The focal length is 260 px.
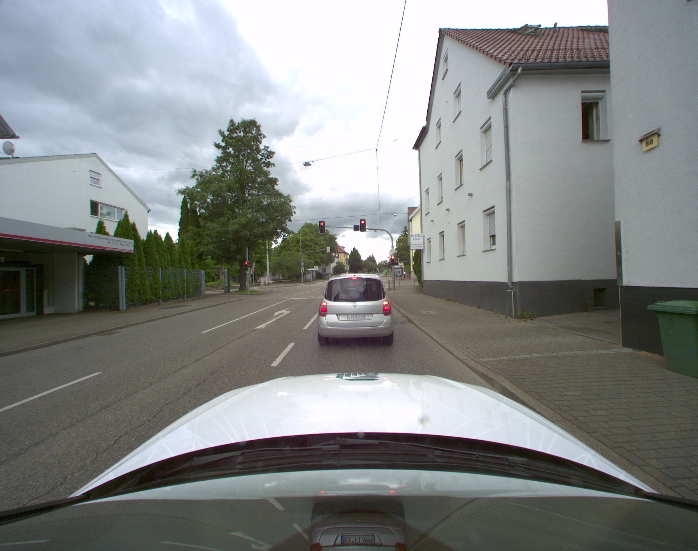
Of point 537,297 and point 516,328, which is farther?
point 537,297

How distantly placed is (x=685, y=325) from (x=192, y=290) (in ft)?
72.2

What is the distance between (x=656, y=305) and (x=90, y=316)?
1712 cm

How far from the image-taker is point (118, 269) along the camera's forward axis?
42.1 ft

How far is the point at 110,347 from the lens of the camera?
20.8ft

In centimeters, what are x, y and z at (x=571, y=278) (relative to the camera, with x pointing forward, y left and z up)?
(757, -631, -12)

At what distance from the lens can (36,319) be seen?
34.6 ft

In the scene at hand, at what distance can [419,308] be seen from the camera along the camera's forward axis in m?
10.4

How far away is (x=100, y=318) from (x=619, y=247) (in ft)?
52.7

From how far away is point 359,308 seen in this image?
5432 mm

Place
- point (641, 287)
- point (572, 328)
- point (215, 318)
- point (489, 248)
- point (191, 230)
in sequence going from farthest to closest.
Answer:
1. point (191, 230)
2. point (215, 318)
3. point (489, 248)
4. point (572, 328)
5. point (641, 287)

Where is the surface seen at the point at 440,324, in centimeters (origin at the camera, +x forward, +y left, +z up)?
(743, -247, -142)

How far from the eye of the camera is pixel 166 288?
15.7 metres

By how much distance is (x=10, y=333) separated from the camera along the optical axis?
7.73 m

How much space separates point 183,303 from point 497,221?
17.1 meters

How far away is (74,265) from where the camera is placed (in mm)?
12405

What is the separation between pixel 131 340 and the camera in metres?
7.00

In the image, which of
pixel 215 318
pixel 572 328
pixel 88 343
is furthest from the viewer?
pixel 215 318

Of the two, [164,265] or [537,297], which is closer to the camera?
[537,297]

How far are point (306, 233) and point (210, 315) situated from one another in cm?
5670

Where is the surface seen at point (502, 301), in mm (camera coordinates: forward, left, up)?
(8243, -4697, -866)

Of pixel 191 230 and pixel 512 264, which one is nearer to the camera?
pixel 512 264

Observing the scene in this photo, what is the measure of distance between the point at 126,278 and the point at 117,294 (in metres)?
0.87
